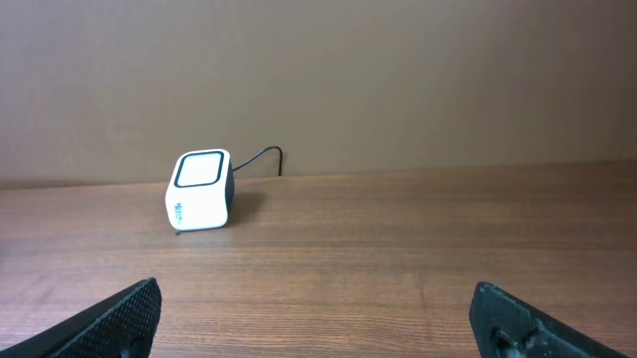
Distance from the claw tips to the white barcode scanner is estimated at 41.4 centimetres.
